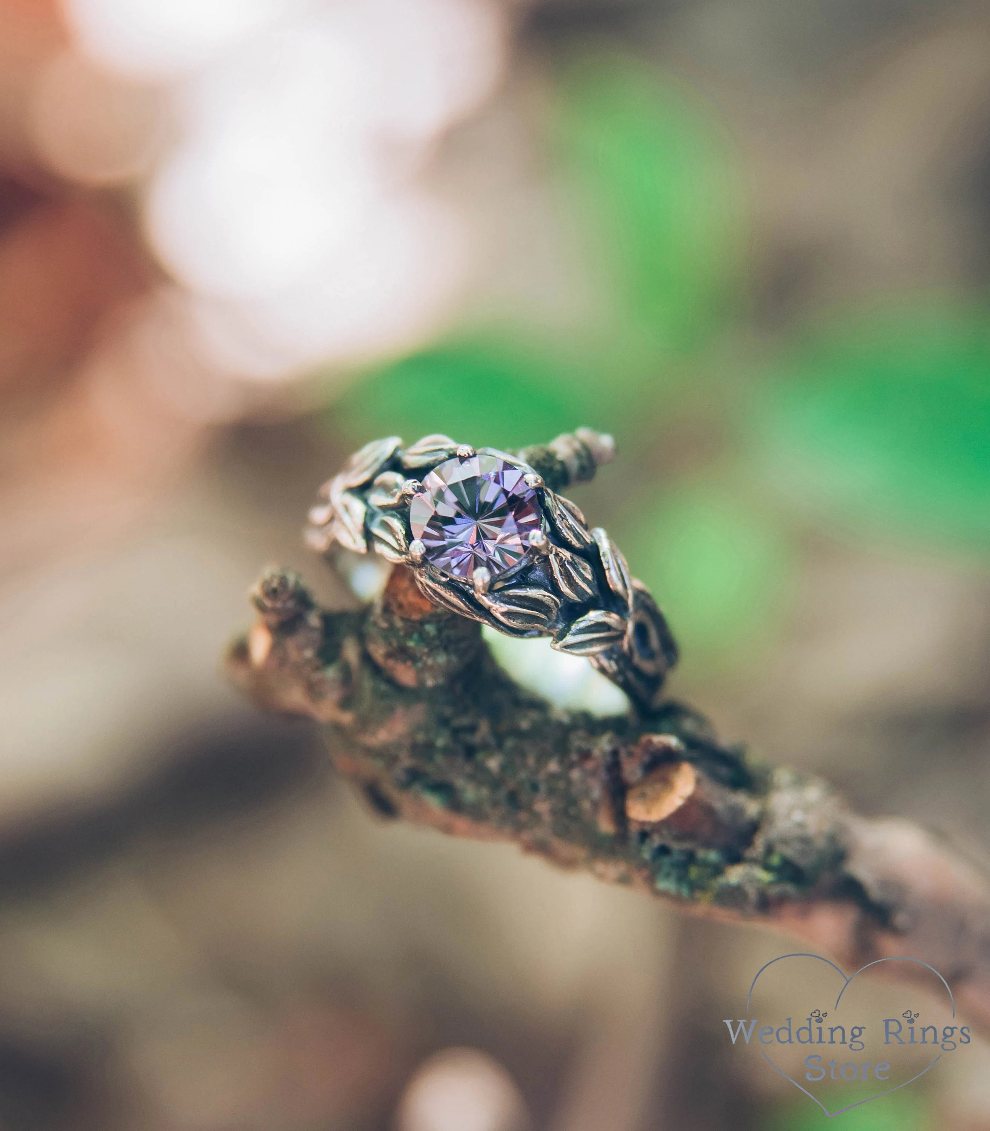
How far are the faceted gemstone located at (474, 516) and the silver ring located at (504, 544) from each other (centimetres)?

0.2

Tell me the distance from the camera to the faceted gemstone located at (474, 516). Give it in centimetres.

5.8

